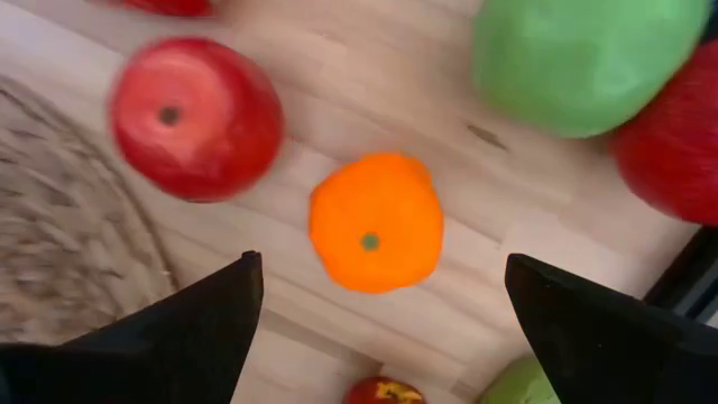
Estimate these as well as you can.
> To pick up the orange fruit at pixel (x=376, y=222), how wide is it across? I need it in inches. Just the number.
2.5
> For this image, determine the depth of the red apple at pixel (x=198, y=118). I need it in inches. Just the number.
5.9
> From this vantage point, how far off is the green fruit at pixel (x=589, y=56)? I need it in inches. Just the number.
4.9
